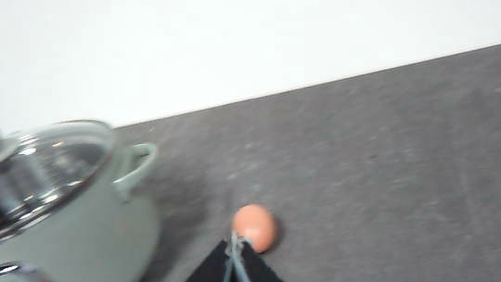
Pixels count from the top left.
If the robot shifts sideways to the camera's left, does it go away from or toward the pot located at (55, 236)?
toward
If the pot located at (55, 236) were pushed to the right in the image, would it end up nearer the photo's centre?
yes
